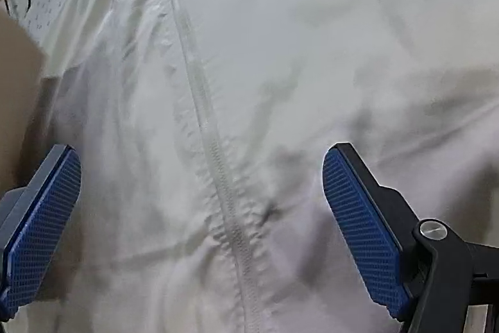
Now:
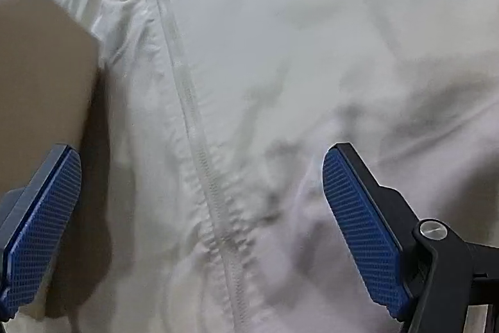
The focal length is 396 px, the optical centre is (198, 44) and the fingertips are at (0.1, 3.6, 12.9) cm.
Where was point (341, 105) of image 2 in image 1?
[355, 101]
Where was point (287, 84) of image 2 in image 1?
[301, 80]
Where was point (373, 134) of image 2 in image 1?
[386, 129]
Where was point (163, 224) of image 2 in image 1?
[172, 217]
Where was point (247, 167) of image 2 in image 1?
[260, 162]
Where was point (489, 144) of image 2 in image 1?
[496, 142]
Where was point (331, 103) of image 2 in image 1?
[345, 99]
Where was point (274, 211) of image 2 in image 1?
[286, 205]
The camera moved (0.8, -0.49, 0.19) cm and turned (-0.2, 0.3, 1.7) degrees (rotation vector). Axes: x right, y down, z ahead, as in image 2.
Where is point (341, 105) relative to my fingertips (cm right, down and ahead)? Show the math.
Same point in image 1: (355, 101)
Lens distortion: too large to triangulate
Depth by eye ≈ 19.0 cm
Right of the camera ≈ 7.2 cm
Down from the camera ≈ 3.1 cm
Offset = (right, down, depth) − fingertips = (7.2, 3.1, 19.0) − (0.1, 3.6, 12.9) = (7.1, -0.5, 6.1) cm
Between the fingers? no
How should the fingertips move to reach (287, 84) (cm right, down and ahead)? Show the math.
Same point in image 1: (301, 80)
Lens distortion: small
Without the rotation = (301, 80) rotated by (0.2, -0.3, -1.7) degrees = (300, 76)
Parallax in x = 300 − 287 = 13 px
Pixels from centre = 300 − 198 = 102 px
Depth = (focal length × move right − pixels from centre × move ahead) ÷ parallax = (396 × 0.8 − 102 × 0.19) ÷ 13 = (316.8 − 19.38) ÷ 13 = 297.42 ÷ 13 = 22.9 cm
Right of the camera = (x − centre x) × depth ÷ focal length = (287 − 198) × 22.9 ÷ 396 = 5.1 cm
Down from the camera = (y − centre y) × depth ÷ focal length = (84 − 44) × 22.9 ÷ 396 = 2.3 cm
Offset = (right, down, depth) − fingertips = (5.1, 2.3, 22.9) − (0.1, 3.6, 12.9) = (5.0, -1.3, 10.0) cm
Between the fingers? no
